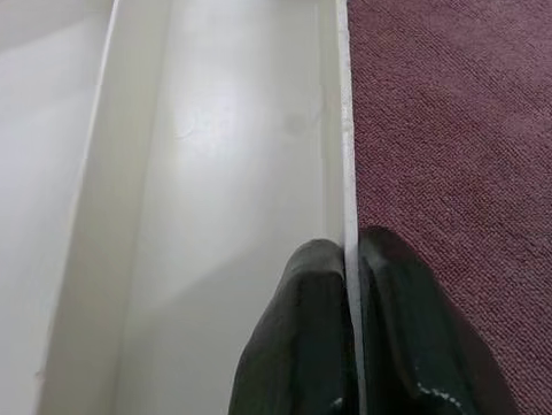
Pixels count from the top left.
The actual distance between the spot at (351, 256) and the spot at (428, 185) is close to 9.4 centimetres.
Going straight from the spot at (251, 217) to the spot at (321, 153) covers 3.3 centimetres.
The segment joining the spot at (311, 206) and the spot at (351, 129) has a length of 4.1 centimetres.
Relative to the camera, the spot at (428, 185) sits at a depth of 16.8 centimetres.
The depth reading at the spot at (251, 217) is 15.6 centimetres.
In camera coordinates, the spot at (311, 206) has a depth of 15.4 centimetres.
